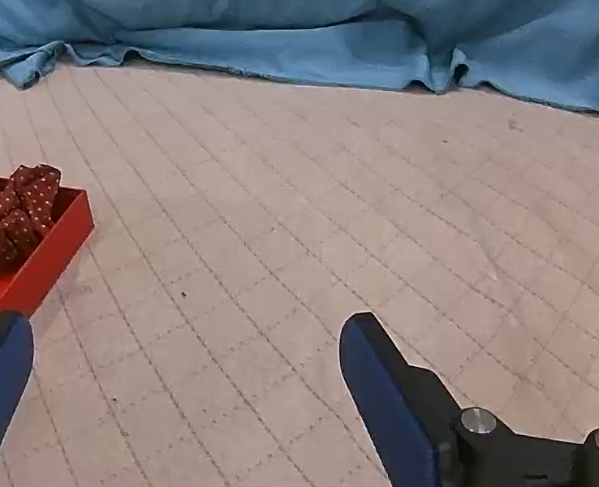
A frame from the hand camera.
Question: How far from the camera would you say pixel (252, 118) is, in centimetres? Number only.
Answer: 47.7

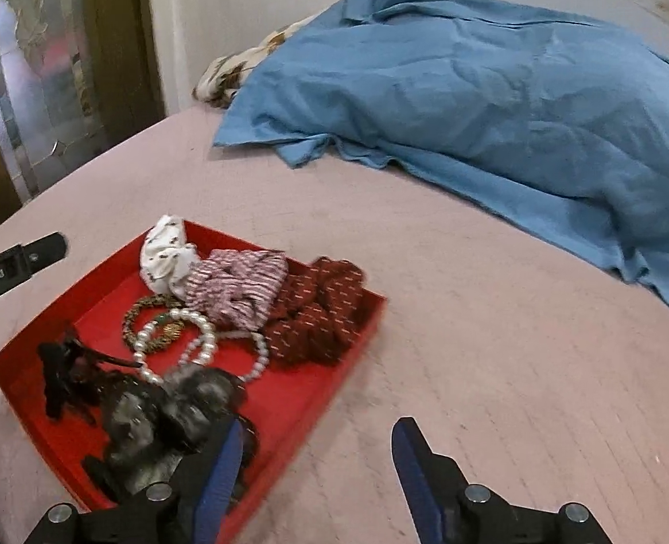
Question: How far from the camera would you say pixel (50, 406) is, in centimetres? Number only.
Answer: 16.7

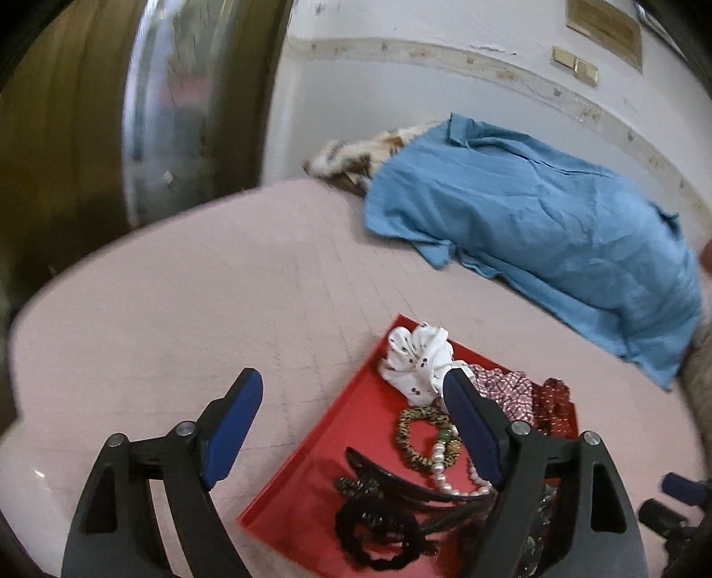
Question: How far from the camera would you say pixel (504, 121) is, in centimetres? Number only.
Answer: 61.5

